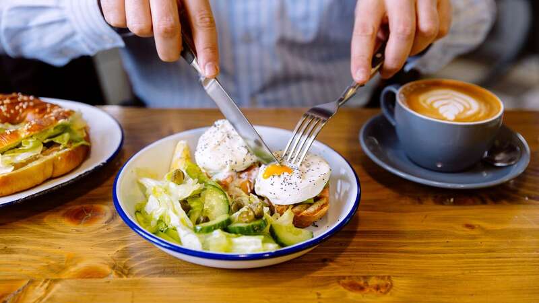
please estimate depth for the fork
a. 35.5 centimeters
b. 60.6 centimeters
b
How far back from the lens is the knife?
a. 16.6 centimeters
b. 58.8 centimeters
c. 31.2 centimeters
b
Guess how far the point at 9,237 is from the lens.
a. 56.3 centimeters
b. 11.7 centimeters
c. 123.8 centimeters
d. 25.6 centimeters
a
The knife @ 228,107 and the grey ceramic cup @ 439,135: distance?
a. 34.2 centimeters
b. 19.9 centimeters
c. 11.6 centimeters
b
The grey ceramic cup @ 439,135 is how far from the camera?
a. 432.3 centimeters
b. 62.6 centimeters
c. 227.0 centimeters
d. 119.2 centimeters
b
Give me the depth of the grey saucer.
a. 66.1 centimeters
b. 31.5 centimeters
a
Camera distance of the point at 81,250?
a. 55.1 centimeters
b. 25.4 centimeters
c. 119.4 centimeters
a
